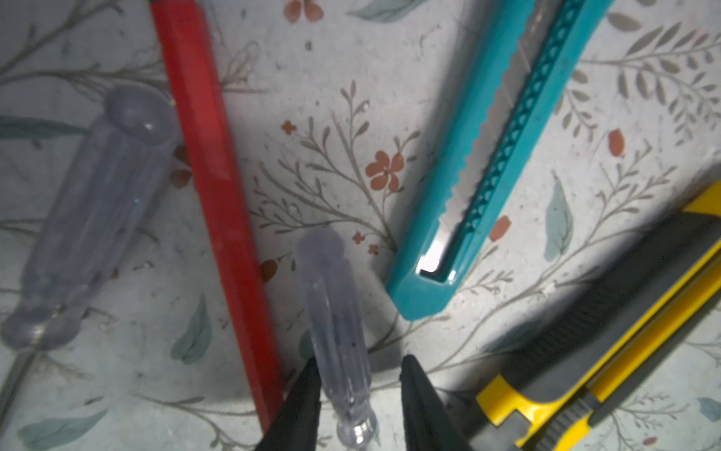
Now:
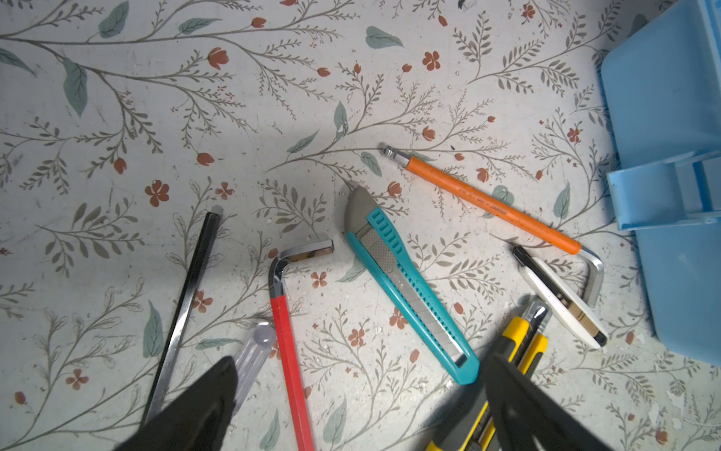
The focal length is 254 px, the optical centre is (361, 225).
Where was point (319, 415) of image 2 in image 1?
[292, 315]
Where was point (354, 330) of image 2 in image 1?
[381, 155]
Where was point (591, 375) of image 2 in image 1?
out of view
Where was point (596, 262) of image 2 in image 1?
out of view
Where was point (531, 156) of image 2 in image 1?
out of view
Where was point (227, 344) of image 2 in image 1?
[60, 137]
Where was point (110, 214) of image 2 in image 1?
out of view
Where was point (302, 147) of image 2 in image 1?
out of view
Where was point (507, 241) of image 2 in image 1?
out of view
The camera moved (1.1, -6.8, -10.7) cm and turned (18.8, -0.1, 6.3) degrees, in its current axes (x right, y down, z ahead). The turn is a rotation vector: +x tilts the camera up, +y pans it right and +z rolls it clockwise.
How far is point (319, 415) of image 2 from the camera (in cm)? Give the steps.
Match in image 1: (292, 315)
Lens distortion: small, but non-square pixels can throw off triangulation
Depth by eye ~ 18.3 cm
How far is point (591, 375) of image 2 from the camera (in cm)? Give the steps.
Match in image 1: out of view, so can't triangulate
Depth by eye ~ 21.1 cm
